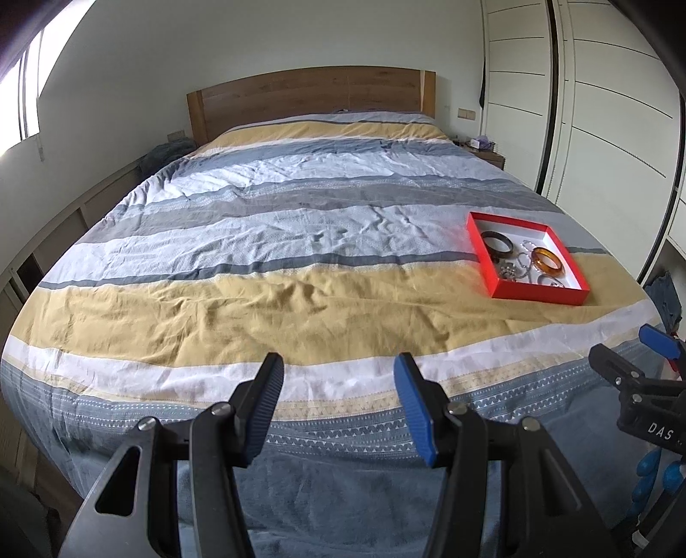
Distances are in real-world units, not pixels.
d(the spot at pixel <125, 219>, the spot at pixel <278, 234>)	63.0 cm.
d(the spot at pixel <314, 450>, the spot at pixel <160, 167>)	205.7 cm.
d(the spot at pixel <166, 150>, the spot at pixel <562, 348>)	229.1 cm.
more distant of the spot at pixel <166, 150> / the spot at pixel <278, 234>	The spot at pixel <166, 150>.
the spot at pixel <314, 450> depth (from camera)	19.7 cm.
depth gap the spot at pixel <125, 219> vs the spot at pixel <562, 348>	38.1 cm.
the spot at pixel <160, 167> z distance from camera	144.2 cm.
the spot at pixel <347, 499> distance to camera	16.3 cm.
